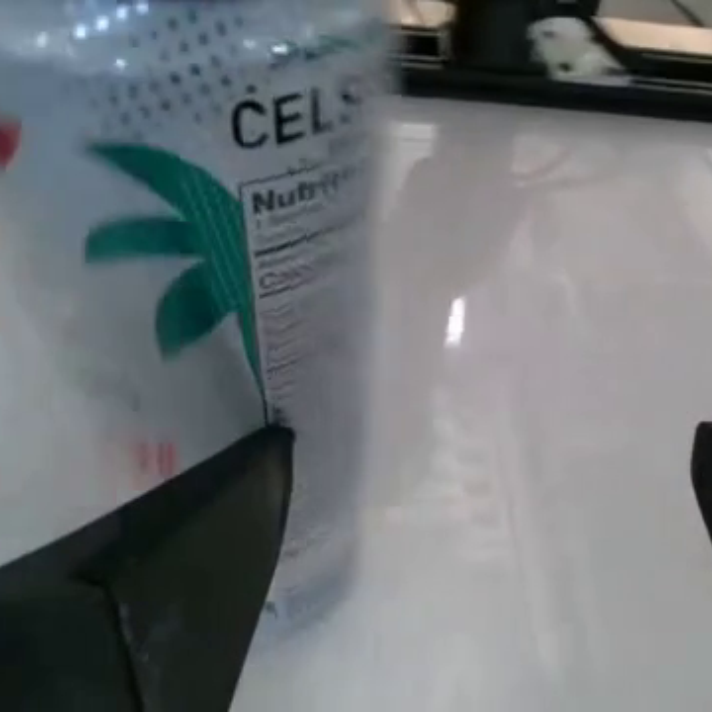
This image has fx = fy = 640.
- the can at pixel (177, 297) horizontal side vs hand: left
